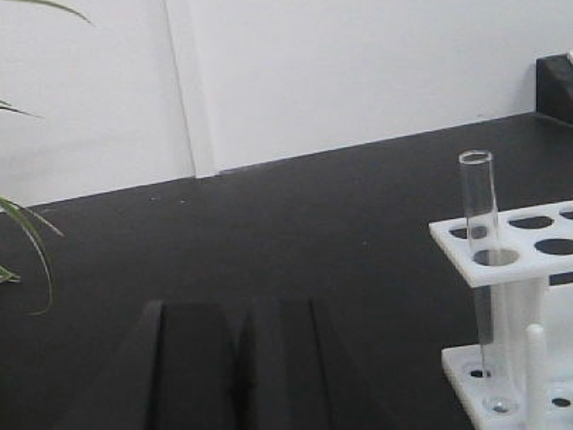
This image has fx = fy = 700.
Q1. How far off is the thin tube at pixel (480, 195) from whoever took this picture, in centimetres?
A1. 35.1 cm

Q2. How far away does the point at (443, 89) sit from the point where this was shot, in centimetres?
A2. 88.6 cm

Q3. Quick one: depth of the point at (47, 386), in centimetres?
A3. 46.2 cm

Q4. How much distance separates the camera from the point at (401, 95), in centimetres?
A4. 87.6 cm

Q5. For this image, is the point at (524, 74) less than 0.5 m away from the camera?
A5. no

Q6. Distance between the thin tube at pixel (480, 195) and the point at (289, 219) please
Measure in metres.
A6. 0.341 m

